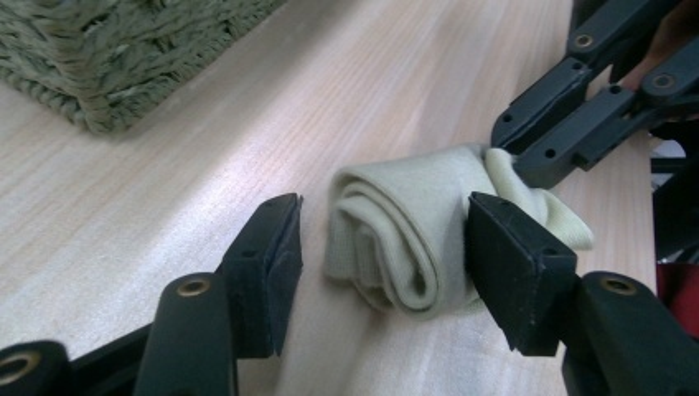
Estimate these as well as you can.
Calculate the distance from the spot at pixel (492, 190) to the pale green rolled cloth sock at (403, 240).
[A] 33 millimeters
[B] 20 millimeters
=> A
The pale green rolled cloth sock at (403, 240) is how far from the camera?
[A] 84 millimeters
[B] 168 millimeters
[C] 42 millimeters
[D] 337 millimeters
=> A
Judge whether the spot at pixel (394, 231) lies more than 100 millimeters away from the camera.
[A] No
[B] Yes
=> A
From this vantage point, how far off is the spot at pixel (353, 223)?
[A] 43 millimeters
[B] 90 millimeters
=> B
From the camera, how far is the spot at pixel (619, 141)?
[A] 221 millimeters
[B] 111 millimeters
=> B
